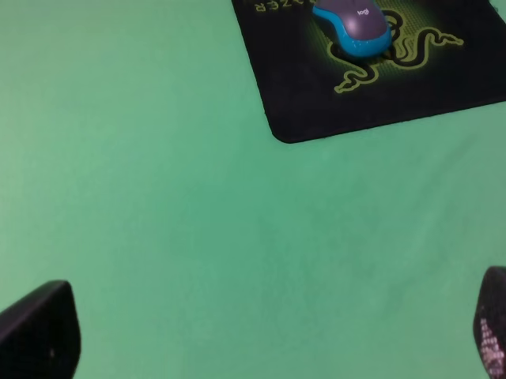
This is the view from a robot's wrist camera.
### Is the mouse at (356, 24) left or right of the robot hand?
right

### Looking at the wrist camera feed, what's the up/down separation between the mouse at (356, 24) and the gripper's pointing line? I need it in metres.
up by 0.041

